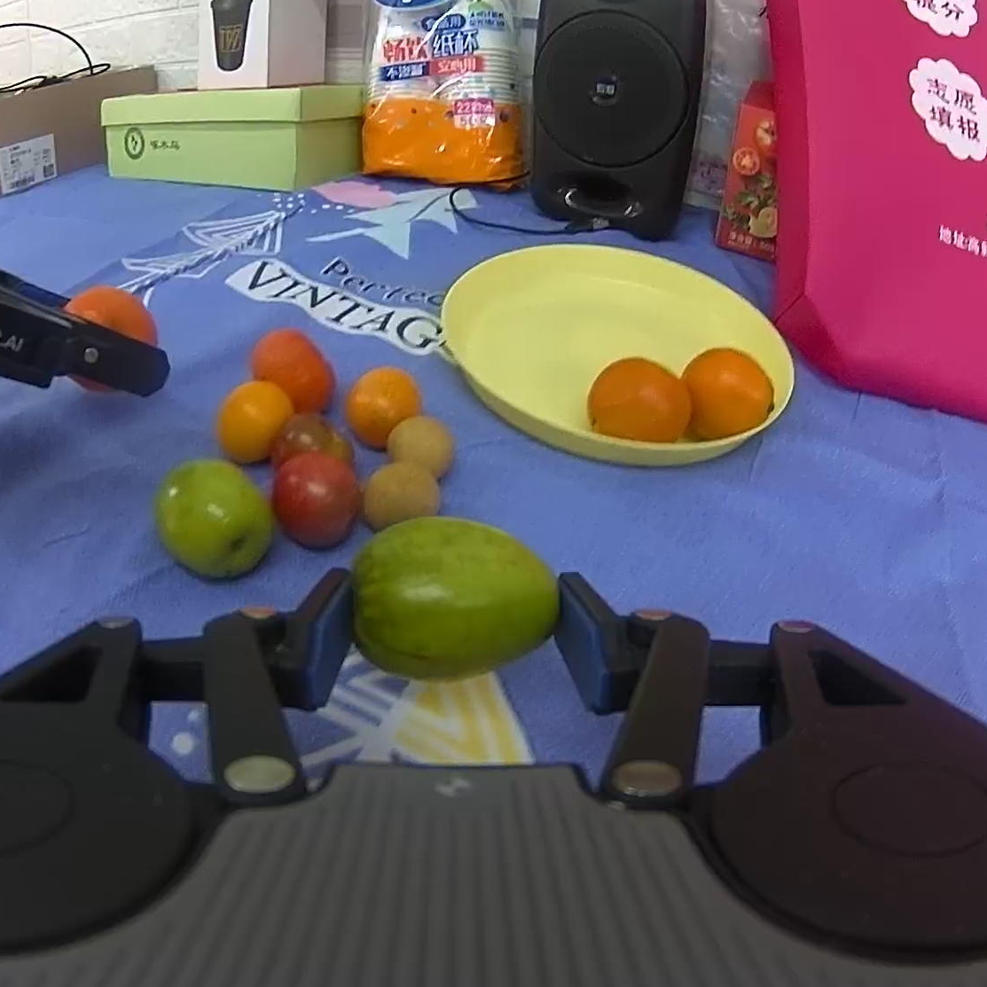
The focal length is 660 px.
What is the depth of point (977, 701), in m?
0.153
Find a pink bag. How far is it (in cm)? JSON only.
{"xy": [967, 122], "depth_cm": 28.1}
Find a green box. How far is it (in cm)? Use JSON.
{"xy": [232, 131], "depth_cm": 53.1}
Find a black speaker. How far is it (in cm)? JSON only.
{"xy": [612, 87], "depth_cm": 41.9}
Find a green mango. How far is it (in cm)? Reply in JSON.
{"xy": [452, 597], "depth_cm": 11.8}
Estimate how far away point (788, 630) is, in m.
0.086
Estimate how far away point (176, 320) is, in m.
0.353
